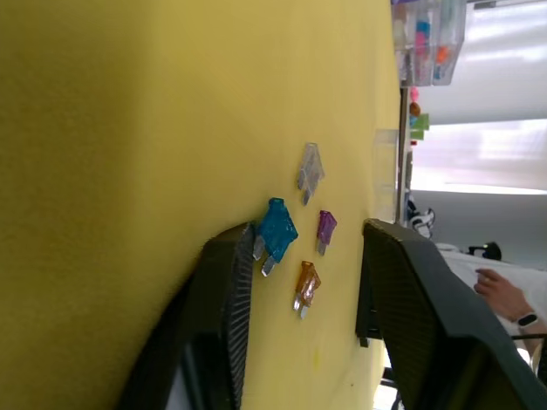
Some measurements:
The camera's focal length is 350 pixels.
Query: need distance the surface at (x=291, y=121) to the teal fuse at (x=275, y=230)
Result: 4.3 cm
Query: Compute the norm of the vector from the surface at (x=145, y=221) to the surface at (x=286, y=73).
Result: 7.8 cm
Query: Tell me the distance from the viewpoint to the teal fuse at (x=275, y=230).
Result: 10.4 cm
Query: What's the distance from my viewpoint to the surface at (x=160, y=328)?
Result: 6.5 cm
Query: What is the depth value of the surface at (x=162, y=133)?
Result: 6.4 cm
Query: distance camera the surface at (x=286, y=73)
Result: 11.6 cm
